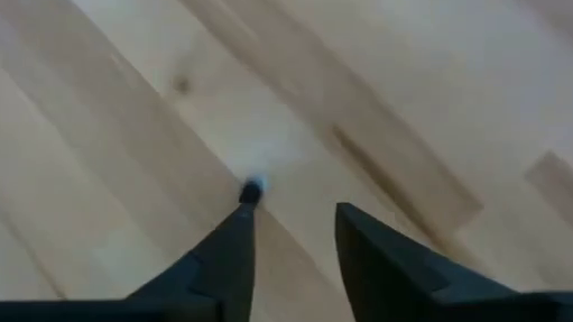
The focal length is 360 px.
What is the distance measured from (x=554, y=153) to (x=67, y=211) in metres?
0.20

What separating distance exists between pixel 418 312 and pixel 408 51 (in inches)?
3.98

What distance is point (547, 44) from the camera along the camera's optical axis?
0.425 ft

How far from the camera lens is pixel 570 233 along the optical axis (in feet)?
0.43

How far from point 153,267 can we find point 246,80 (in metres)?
0.09

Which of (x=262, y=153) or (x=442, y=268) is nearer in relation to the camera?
(x=442, y=268)

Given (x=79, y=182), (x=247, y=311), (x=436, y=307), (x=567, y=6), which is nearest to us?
(x=436, y=307)

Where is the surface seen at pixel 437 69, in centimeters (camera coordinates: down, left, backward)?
(-3.3, -5.5, -13.5)

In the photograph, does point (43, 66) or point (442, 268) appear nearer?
point (442, 268)

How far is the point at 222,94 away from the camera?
146 millimetres

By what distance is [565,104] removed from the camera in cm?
13.0

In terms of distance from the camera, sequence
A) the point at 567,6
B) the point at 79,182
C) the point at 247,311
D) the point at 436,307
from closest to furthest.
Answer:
the point at 436,307 < the point at 247,311 < the point at 567,6 < the point at 79,182

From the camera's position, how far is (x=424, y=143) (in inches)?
5.37

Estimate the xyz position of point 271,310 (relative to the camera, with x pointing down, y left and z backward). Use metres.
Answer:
(0.060, 0.006, -0.147)

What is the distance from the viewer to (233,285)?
0.07 metres

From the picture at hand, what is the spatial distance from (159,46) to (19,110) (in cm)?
7.5

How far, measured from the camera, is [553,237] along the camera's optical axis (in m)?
0.13

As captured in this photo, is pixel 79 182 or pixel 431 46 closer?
pixel 431 46

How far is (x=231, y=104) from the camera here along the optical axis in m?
0.15

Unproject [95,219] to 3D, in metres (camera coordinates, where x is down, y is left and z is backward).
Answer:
(0.026, 0.084, -0.157)

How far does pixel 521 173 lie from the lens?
0.13 meters

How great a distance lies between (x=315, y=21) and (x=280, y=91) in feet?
0.10

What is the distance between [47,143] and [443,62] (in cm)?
16.9
